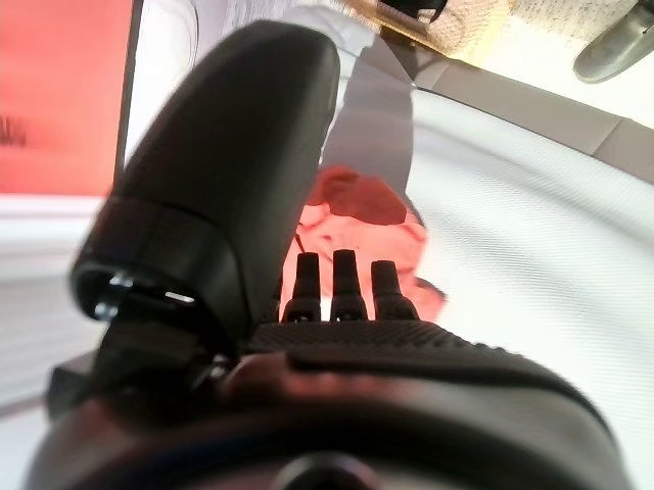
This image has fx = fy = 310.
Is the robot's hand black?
Yes, the robot's hand is black.

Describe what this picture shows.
A black robot hand reaches over a white surface toward a crumpled, reddish, cloth-like item, with a flat red panel off to the left.

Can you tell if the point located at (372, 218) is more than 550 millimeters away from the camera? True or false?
false

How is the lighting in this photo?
It is very bright, with some pale areas washed out.

